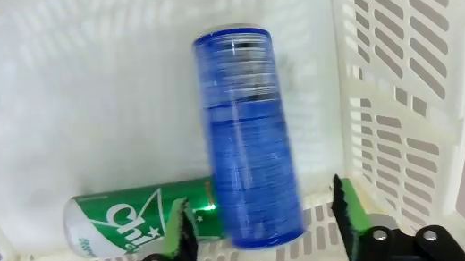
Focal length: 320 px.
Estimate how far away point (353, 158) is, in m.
0.28
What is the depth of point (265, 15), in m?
0.23
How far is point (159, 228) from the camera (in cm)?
21.7
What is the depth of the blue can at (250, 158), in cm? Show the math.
Real size ≈ 14.8 cm
Endpoints: (227, 26), (266, 246)
Apparent size = √((266 − 227)² + (246 − 26)²) = 223 px
Distance from the camera = focal length × real size ÷ apparent size = 320 × 14.8 ÷ 223 = 21.2 cm
